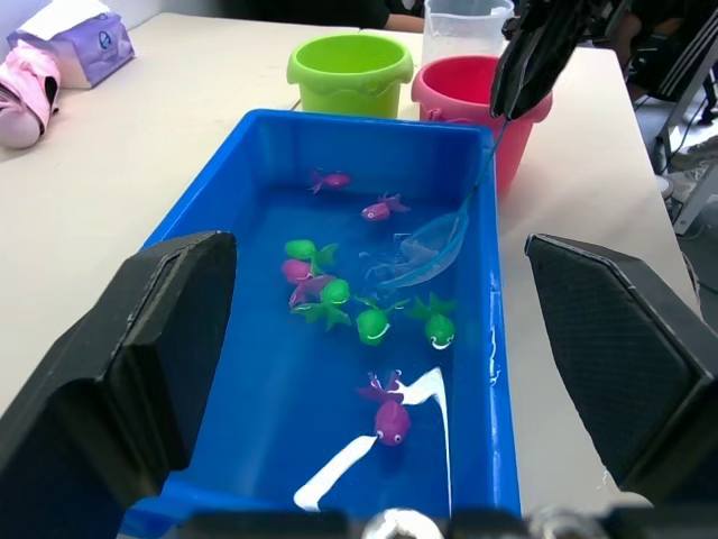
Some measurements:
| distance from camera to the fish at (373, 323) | 10 in. |
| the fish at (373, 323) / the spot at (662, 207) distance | 11 in. |
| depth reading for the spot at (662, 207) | 14 in. |
